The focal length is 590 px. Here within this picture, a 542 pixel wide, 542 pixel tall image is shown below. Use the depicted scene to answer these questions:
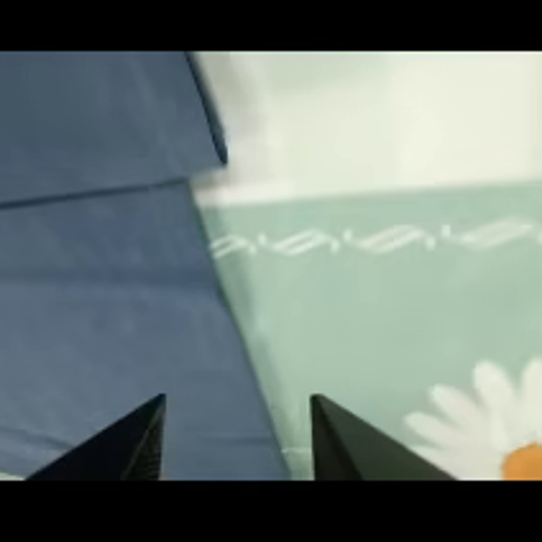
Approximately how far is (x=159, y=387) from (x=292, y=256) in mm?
131

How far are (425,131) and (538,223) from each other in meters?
0.052

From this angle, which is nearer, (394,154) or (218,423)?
(394,154)

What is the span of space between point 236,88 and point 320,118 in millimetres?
34

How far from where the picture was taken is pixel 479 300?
0.240 meters

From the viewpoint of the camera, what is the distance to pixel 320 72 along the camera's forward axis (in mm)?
212

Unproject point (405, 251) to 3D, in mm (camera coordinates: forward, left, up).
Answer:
(240, -54, 8)

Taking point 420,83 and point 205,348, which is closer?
point 420,83

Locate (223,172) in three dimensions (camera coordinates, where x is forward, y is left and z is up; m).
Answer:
(0.248, 0.020, 0.041)

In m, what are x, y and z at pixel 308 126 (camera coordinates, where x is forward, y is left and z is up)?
(0.225, -0.014, 0.054)

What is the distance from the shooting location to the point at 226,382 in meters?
0.316

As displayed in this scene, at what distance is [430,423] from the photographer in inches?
11.06

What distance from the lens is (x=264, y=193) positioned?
0.247 meters

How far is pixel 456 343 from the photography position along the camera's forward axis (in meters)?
0.254

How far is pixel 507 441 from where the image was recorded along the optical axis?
0.271 metres

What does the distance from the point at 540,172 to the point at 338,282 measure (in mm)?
89

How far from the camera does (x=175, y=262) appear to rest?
0.283 metres

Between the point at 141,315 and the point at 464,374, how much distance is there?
0.163m

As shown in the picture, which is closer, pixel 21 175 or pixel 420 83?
pixel 420 83

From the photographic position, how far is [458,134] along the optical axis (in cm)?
20.9

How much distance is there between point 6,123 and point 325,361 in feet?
0.616
